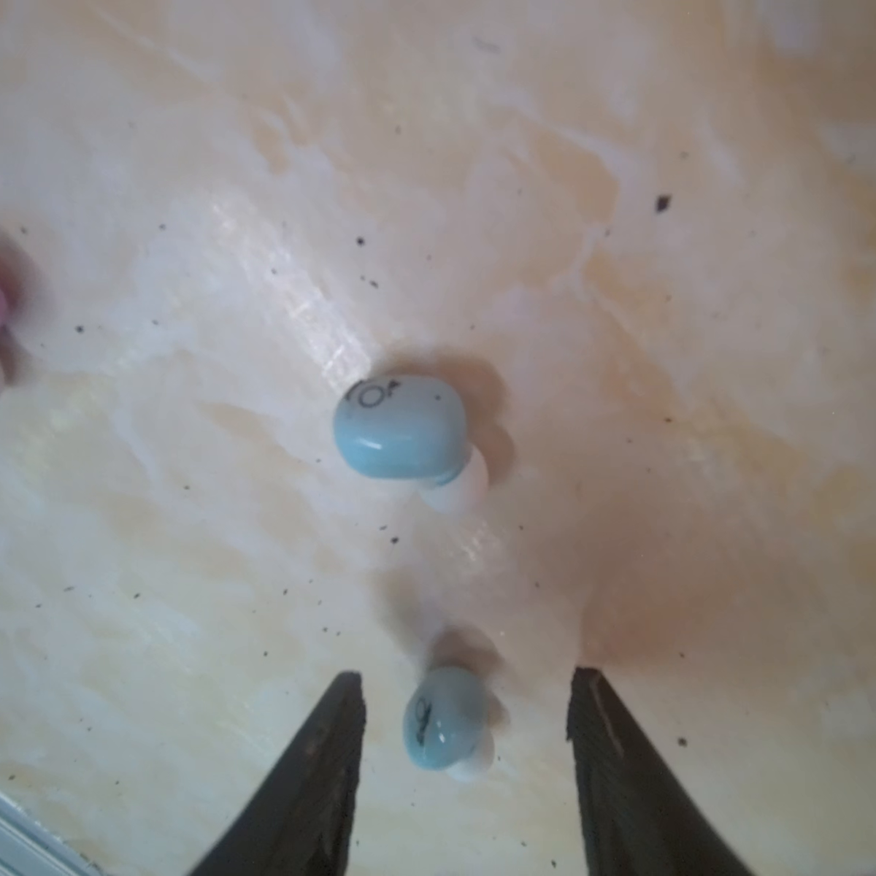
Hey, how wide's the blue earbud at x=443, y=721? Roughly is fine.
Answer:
roughly 2 centimeters
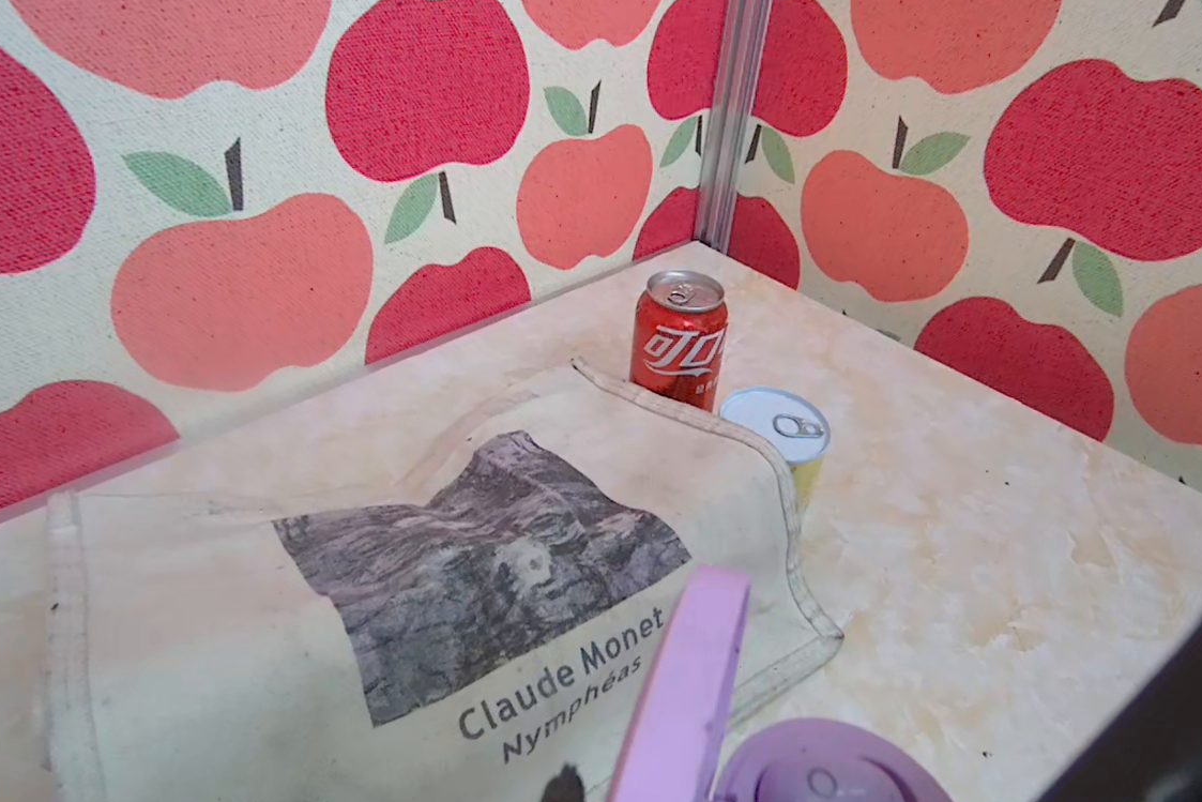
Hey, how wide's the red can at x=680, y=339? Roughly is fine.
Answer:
roughly 6 centimeters
